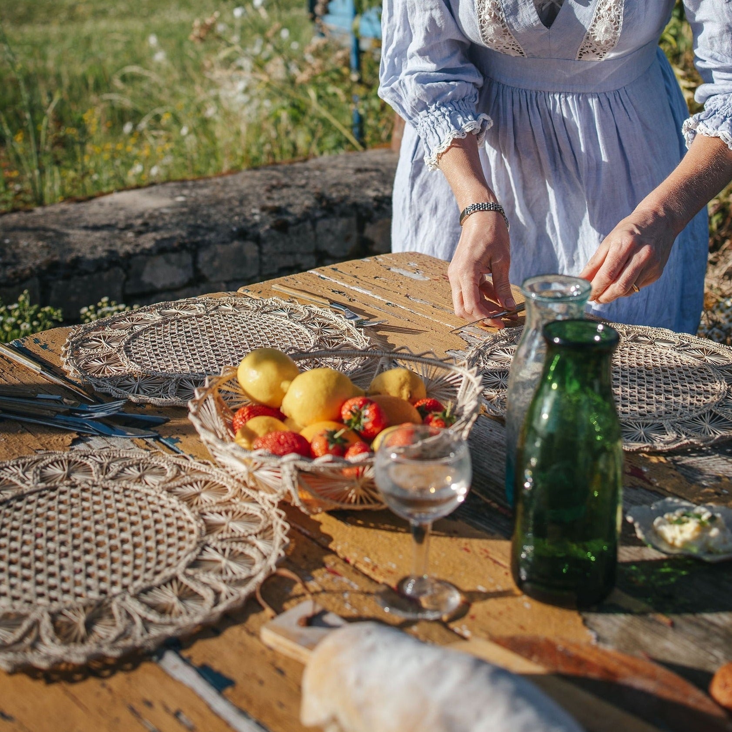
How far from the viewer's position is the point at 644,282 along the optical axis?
58.3 inches

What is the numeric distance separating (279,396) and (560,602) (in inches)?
19.5

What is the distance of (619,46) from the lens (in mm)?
1737

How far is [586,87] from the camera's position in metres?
1.88

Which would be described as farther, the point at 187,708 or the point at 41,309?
the point at 41,309

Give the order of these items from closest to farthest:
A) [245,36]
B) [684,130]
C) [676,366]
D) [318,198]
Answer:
[676,366], [684,130], [318,198], [245,36]

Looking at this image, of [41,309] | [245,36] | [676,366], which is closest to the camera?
[676,366]

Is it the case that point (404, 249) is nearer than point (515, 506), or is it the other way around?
point (515, 506)

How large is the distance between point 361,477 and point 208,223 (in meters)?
2.30

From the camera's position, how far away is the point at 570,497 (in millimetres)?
853

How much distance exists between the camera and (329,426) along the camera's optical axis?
3.48ft

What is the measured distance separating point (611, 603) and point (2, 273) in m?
2.43

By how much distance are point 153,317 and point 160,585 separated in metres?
0.88

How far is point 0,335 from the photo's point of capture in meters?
2.51

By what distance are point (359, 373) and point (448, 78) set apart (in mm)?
811

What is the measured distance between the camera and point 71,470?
112 centimetres

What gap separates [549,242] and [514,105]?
35 centimetres

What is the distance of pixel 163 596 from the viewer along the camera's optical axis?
34.7 inches

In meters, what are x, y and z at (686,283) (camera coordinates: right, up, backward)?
(0.83, 0.21, -2.09)

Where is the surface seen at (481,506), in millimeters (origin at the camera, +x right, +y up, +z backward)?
(156, -190, -1090)

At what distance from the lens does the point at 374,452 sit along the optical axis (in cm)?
101

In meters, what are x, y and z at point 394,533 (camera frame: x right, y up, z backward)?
(0.04, -0.21, -1.02)

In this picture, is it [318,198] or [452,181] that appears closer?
[452,181]
